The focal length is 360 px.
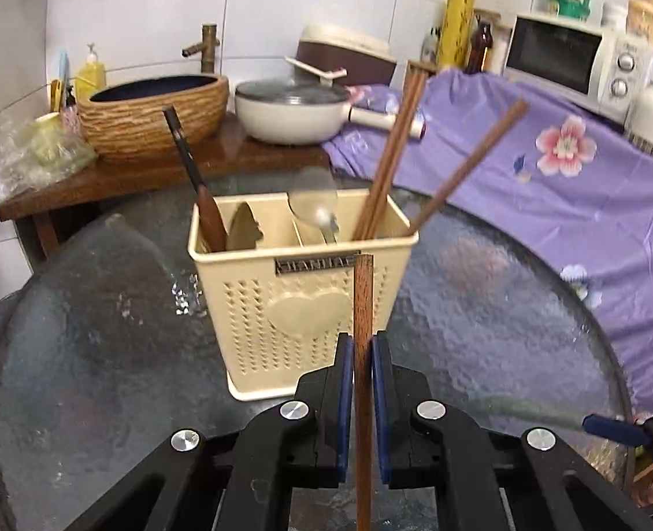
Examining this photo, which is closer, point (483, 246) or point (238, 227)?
point (238, 227)

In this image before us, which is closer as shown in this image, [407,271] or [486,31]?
[407,271]

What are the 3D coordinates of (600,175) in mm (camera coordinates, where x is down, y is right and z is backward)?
(-193, 591, -583)

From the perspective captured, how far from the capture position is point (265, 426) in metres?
0.076

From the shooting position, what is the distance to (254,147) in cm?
76.3

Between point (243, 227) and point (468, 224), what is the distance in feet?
1.444

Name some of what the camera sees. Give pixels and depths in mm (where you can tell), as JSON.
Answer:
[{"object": "single wooden chopstick", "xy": [362, 324], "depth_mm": 129}, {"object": "spoon", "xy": [315, 200]}, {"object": "cream utensil caddy", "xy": [302, 289], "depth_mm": 219}]

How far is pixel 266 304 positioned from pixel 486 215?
61.7 centimetres

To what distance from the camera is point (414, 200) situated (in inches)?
24.10

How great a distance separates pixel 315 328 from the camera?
0.803 ft

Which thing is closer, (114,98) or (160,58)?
(114,98)

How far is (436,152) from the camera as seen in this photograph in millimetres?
754

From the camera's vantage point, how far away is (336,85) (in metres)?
0.877

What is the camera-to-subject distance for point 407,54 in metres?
1.128

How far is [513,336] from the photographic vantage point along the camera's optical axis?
0.360 metres

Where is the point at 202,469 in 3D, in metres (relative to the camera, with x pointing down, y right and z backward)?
(0.045, -0.028, -0.066)

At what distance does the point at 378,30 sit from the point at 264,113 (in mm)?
676

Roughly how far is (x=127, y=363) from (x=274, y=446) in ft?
0.979
